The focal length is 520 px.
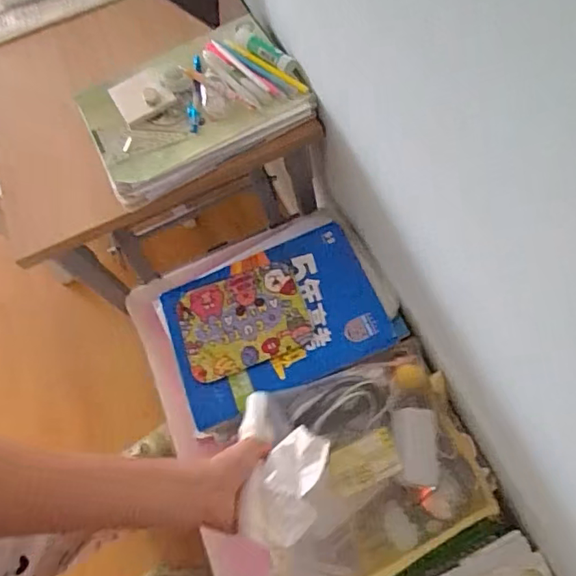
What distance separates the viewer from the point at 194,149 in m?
0.685

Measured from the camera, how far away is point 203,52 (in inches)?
29.43

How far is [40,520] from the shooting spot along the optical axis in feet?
1.436

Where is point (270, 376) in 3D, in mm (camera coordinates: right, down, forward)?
(-19, 116, 753)

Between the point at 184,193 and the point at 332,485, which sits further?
the point at 184,193

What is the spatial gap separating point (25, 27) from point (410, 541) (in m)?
0.974

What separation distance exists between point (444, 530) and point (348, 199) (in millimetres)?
485

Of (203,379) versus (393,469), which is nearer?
(393,469)

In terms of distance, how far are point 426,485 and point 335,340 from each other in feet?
0.714

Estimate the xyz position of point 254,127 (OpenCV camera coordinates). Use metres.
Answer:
(-0.043, -0.221, 0.680)

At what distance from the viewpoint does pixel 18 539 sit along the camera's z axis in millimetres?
626

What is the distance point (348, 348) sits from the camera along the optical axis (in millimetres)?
748

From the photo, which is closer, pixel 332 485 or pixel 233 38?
pixel 332 485

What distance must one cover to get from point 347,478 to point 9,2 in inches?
36.41

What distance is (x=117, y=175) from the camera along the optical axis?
68.8 centimetres

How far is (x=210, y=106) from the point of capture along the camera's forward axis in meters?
0.708

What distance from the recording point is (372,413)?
721 mm

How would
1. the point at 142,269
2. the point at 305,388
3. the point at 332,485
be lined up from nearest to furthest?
the point at 332,485 → the point at 305,388 → the point at 142,269

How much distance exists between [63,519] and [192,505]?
10.1cm

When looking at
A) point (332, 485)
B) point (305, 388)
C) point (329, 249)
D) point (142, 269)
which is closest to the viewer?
point (332, 485)

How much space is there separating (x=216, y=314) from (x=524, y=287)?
0.457 metres

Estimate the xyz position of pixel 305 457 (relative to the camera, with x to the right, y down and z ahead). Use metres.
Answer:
(0.021, 0.163, 0.548)

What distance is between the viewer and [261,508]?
510 mm
